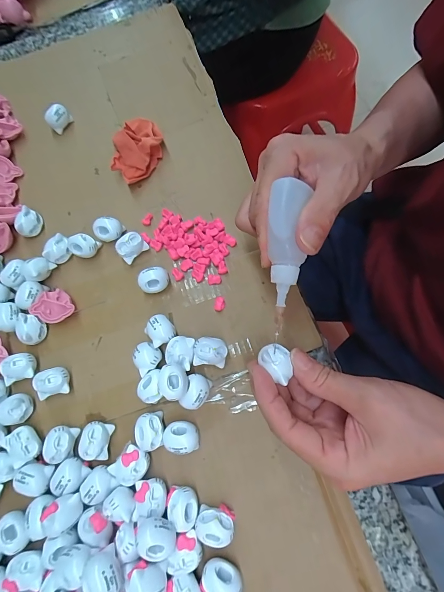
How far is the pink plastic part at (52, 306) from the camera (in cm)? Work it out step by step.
Opposite edges: (39, 294), (71, 315)
True size ~ 3.3 cm
Size in pixels = sqrt((71 - 39)**2 + (315 - 294)**2) = 38 px
Focal length ~ 310 px
Depth = focal length * true size / size in pixels = 310 * 3.3 / 38 = 26.9 cm
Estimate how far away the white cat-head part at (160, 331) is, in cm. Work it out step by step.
Opposite edges: (151, 316), (168, 342)
True size ~ 2.5 cm
Size in pixels = sqrt((168 - 151)**2 + (342 - 316)**2) = 31 px
Depth = focal length * true size / size in pixels = 310 * 2.5 / 31 = 25.0 cm
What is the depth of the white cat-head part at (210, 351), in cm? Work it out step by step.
Opposite edges: (193, 352), (228, 352)
True size ~ 2.7 cm
Size in pixels = 228 - 193 = 35 px
Depth = focal length * true size / size in pixels = 310 * 2.7 / 35 = 23.9 cm
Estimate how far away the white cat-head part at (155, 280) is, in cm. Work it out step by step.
Opposite edges: (137, 280), (169, 280)
True size ~ 2.8 cm
Size in pixels = 169 - 137 = 32 px
Depth = focal length * true size / size in pixels = 310 * 2.8 / 32 = 27.1 cm
